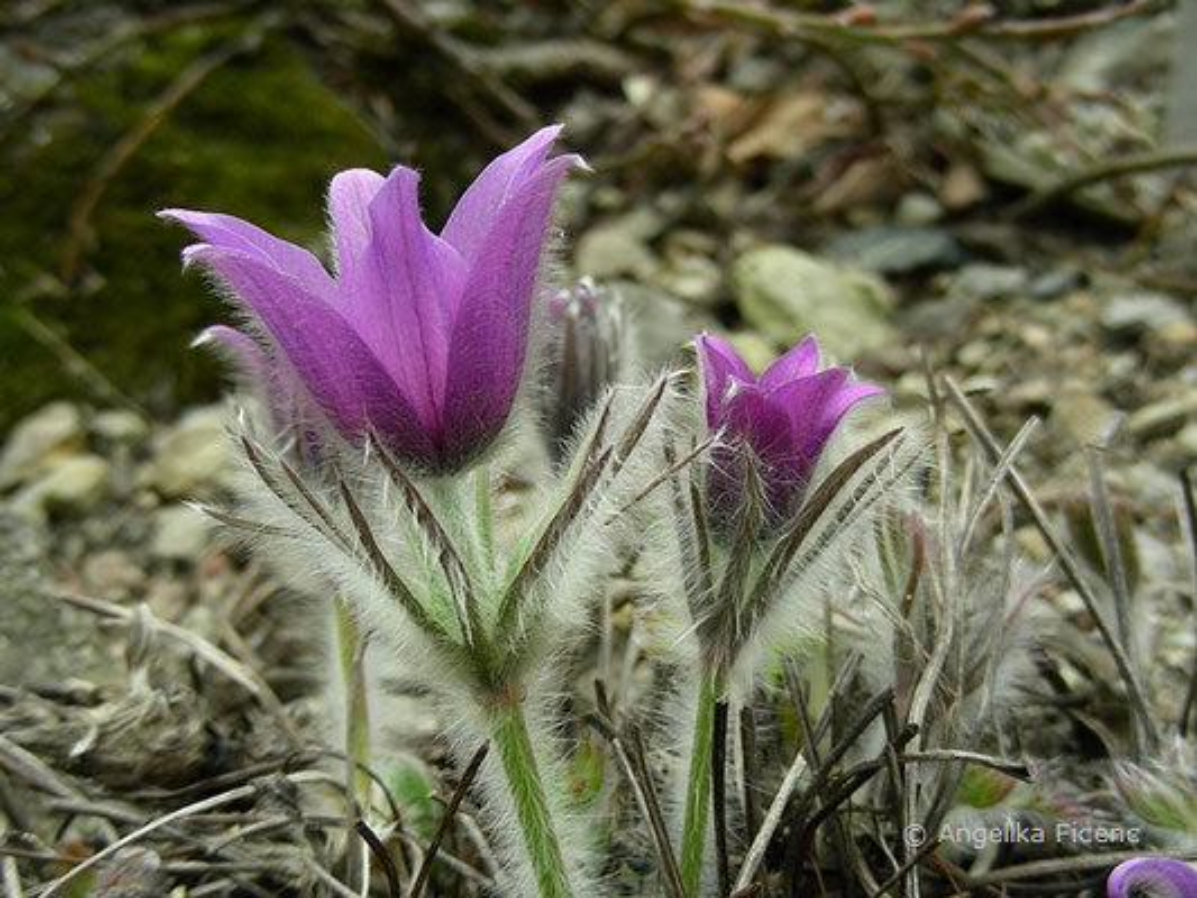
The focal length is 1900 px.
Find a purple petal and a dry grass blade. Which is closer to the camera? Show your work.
Purple petal: pixel (497, 315), depth ≈ 21.0 cm
Dry grass blade: pixel (1065, 566), depth ≈ 26.1 cm
Depths: 21.0 < 26.1
Closer to the camera: purple petal
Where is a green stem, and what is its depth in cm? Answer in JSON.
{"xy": [353, 703], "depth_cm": 24.9}
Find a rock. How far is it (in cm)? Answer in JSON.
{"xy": [811, 301], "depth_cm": 40.1}
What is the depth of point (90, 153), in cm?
43.3
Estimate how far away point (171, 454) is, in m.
0.393
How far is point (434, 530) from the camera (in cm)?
21.4
